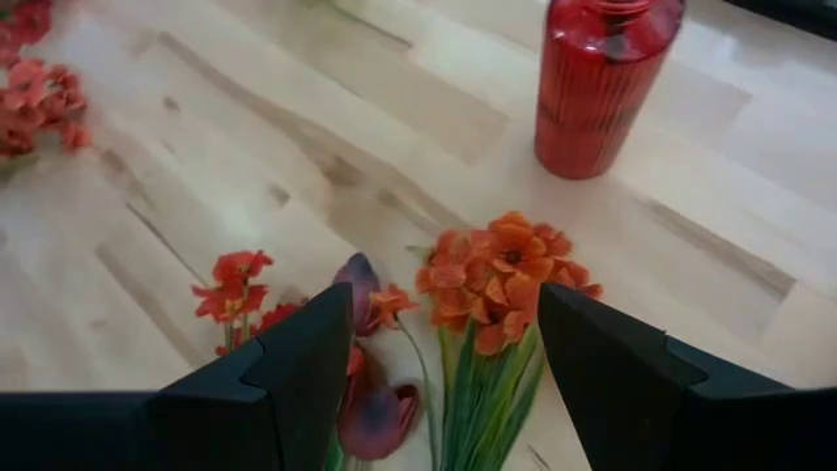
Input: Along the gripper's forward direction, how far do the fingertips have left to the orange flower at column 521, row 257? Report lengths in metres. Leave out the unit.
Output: 0.091
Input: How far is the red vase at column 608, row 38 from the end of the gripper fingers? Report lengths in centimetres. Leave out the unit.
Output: 12.1
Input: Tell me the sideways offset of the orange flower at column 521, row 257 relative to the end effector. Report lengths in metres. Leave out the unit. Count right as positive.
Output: +0.040
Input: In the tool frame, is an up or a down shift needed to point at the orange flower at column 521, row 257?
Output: down
